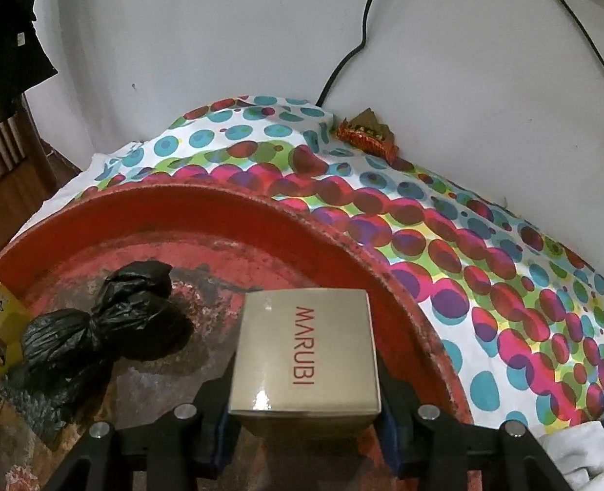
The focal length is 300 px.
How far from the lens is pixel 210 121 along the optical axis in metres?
0.269

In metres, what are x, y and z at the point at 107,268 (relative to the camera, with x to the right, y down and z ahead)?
(-0.136, 0.013, 0.178)

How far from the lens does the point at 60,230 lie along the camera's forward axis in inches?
6.49

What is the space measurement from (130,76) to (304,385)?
0.667 meters

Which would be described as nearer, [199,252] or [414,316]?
[414,316]

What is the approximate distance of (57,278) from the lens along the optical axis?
168 mm

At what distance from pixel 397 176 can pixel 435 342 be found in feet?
0.597

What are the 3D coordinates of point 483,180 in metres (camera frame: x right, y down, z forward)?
(0.177, -0.068, 0.252)

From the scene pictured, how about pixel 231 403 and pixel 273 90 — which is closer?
pixel 231 403

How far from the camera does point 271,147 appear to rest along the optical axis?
24.5cm

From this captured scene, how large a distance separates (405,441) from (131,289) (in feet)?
0.450

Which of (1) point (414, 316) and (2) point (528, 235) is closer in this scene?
(1) point (414, 316)

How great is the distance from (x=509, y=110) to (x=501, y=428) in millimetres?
252

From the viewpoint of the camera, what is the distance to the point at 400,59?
0.230m

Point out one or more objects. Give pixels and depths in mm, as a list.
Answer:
- gold box marked MARUBI (306, 352): 87 mm
- bedspread (481, 269): 196 mm
- red snack wrapper (368, 132): 280 mm
- big round red tray (194, 215): 189 mm
- crumpled black plastic bag (106, 333): 122 mm

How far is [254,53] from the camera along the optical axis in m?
0.312

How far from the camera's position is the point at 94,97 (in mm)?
625

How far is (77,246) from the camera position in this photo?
0.179 metres
